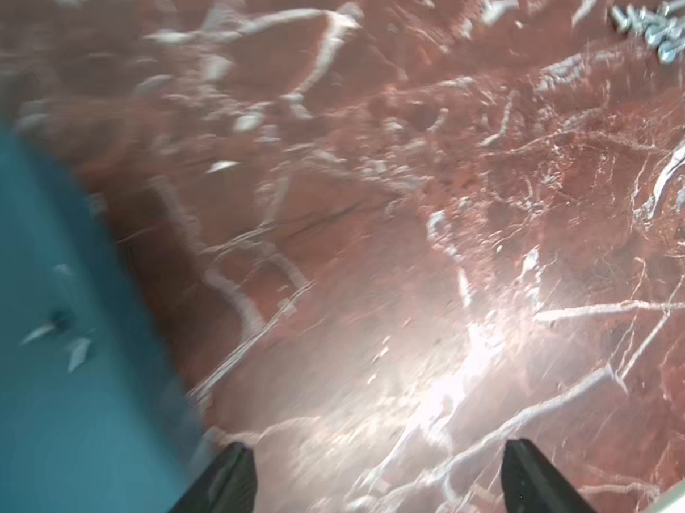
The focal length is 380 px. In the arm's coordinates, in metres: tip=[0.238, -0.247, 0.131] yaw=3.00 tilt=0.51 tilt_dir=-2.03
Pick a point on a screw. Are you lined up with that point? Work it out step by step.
Screw: at (668, 6)
Going straight down, the gripper lands at: (340, 340)
Error right in the image: about 0.208 m
Error up in the image: about 0.191 m
Image right, in the arm's axes = (cos(yaw), sin(yaw)) = (cos(3.00), sin(3.00)) = (-0.990, 0.141)
Image up, in the arm's axes = (-sin(yaw), cos(yaw)) = (-0.141, -0.990)
Move = error right * image right + error up * image up = 0.208 * (-0.990, 0.141) + 0.191 * (-0.141, -0.990) = (-0.233, -0.160) m
New position = tip + move = (0.238, -0.247) + (-0.233, -0.160) = (0.005, -0.407) m
Length of the move = sqrt((-0.233)^2 + (-0.160)^2) = 0.283 m
Lined up (within 0.02 m)? 0.283 >= 0.02, so no
